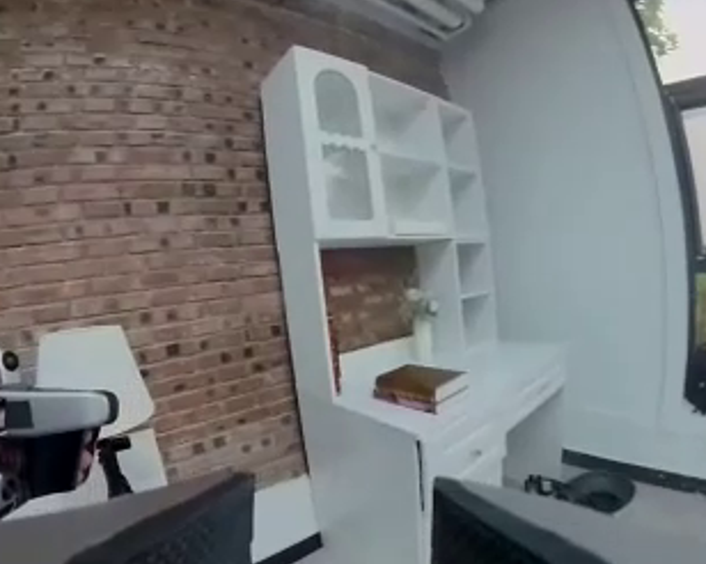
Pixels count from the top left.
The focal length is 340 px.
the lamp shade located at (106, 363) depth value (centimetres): 48.2
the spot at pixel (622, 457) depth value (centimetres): 139.9
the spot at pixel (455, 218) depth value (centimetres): 161.1
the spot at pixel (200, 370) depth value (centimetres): 109.4
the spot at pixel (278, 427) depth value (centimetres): 125.6
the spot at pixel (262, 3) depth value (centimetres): 130.4
